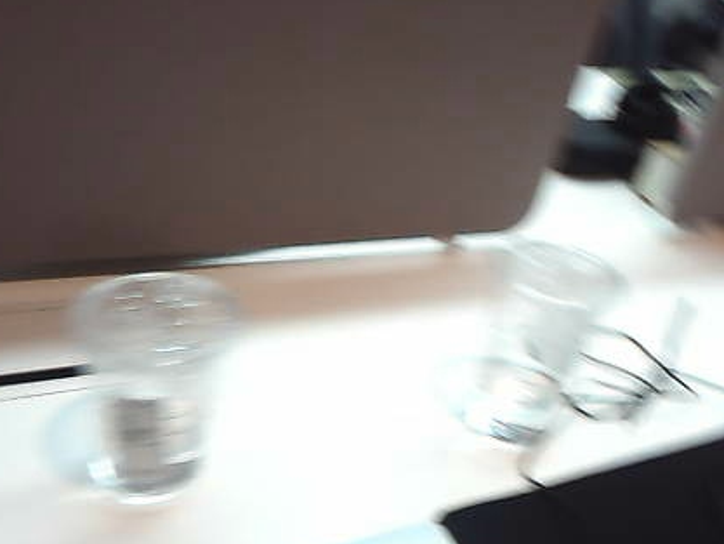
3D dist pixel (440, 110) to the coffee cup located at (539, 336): 30.2 centimetres
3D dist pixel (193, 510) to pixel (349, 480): 10.8 centimetres
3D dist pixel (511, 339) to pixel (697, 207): 57.6 centimetres
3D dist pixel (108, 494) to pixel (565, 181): 82.3 centimetres
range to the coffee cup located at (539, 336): 53.9 centimetres
